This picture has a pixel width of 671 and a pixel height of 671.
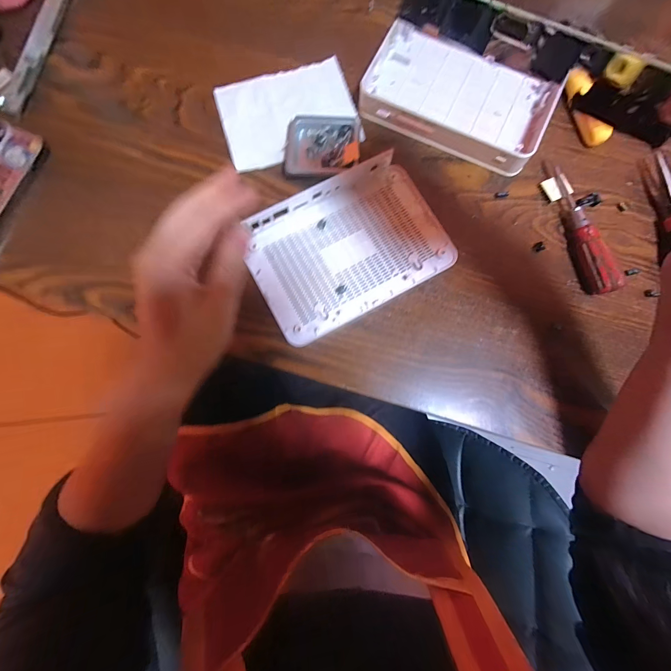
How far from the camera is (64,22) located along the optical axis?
329 millimetres

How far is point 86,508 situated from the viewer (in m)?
0.203

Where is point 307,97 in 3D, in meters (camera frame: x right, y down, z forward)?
(-0.029, -0.246, 0.321)

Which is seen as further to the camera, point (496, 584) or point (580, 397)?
point (496, 584)

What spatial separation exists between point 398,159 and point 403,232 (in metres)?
0.087

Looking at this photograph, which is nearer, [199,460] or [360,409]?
[199,460]

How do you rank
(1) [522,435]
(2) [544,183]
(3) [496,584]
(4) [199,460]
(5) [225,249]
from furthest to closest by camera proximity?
(3) [496,584], (4) [199,460], (2) [544,183], (1) [522,435], (5) [225,249]

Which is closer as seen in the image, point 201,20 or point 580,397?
point 580,397

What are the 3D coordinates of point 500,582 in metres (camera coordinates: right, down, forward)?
(0.241, 0.362, 0.455)

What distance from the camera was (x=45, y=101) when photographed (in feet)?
1.021

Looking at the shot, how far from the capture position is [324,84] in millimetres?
324

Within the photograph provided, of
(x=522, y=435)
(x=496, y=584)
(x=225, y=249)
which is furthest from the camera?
(x=496, y=584)

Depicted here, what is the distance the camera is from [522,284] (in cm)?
29.9

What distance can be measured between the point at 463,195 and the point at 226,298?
25.7cm

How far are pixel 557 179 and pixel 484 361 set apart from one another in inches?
7.70

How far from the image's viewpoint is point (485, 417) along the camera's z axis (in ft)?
0.911

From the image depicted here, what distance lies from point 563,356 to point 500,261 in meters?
0.107

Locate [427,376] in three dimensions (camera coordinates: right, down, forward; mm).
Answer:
(84, 38, 284)

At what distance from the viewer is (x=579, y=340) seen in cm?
29.0

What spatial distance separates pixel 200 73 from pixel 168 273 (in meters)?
0.297

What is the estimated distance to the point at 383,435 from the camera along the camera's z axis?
0.466 meters

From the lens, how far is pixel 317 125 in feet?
1.032

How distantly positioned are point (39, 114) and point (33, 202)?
9.1cm
